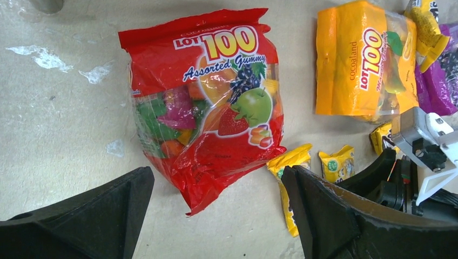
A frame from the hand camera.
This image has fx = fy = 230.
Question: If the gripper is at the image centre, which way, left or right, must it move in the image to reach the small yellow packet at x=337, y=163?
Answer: right

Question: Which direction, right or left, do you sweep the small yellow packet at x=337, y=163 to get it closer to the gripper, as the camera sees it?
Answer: left

